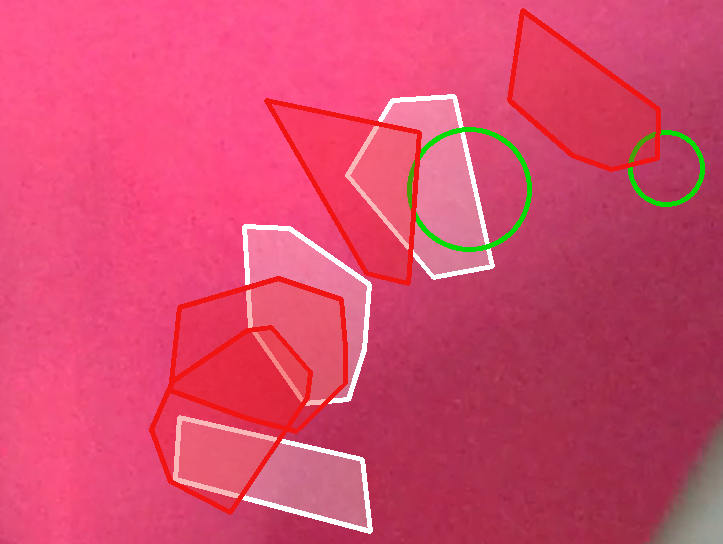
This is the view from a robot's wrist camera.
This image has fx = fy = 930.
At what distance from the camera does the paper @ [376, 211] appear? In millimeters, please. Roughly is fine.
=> 79 mm
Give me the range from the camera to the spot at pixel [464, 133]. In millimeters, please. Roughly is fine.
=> 75 mm
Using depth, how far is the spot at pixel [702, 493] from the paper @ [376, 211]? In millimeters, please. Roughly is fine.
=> 33 mm
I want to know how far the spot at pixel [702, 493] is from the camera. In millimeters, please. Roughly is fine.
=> 71 mm
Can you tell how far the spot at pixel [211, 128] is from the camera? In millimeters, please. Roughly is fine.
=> 85 mm
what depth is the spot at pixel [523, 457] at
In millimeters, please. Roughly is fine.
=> 76 mm
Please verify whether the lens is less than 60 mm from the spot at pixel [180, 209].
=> No
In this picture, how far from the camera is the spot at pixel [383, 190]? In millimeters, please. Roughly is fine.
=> 79 mm
